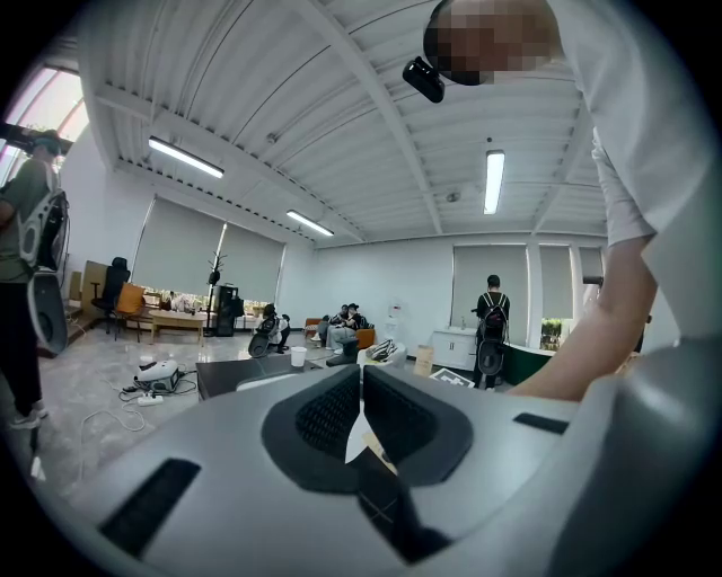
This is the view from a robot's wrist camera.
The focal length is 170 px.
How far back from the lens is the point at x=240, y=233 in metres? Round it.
Somewhere near 3.6 metres.

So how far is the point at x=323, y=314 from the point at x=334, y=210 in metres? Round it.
Straight line: 2.8 metres.

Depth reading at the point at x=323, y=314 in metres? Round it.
Its depth is about 4.7 metres.

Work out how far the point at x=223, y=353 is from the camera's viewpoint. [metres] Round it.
Approximately 2.2 metres.

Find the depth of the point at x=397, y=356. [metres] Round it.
Roughly 2.3 metres.

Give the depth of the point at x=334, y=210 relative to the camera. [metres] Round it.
About 3.3 metres from the camera.

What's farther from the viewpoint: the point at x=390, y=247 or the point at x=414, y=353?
The point at x=390, y=247, it's more distant.

